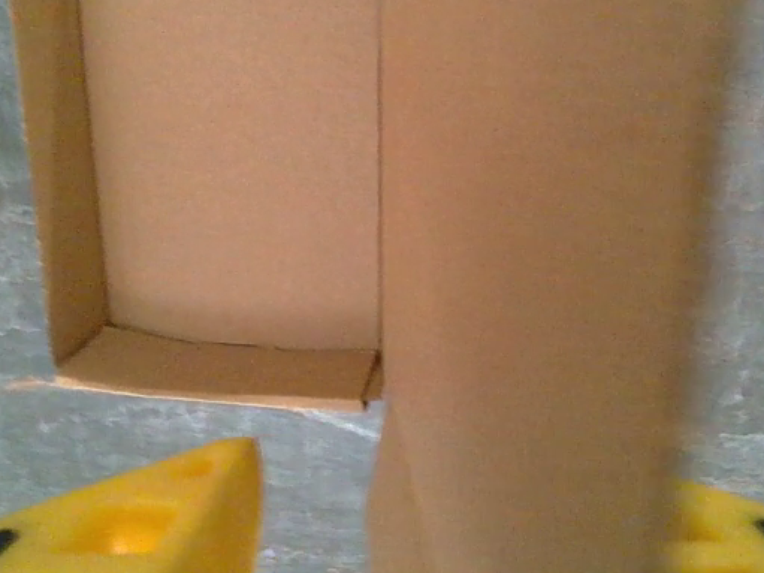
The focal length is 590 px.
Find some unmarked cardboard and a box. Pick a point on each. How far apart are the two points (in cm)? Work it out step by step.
Unmarked cardboard: pixel (196, 44), depth ≈ 25.5 cm
Box: pixel (219, 141), depth ≈ 26.2 cm
Offset in the image plane ≈ 4.2 cm
Depth offset = 26.2 - 25.5 = 0.7 cm
Distance = sqrt(offset in the image plane^2 + depth offset^2) = sqrt(4.2^2 + 0.7^2) = 4.3 cm
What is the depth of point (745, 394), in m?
0.243
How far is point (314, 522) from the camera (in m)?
0.291
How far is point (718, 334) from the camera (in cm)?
24.1
